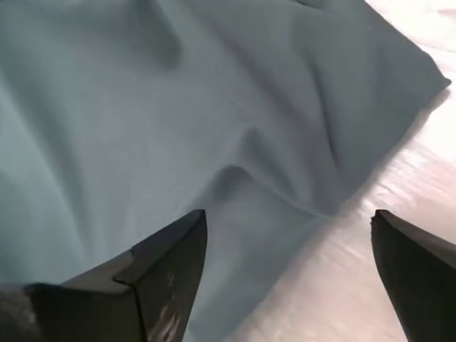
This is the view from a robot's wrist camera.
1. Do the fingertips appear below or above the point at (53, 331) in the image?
above
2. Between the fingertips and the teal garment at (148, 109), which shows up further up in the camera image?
the teal garment at (148, 109)
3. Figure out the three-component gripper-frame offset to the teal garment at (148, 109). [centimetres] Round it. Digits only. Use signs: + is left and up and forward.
(7, 3, 8)
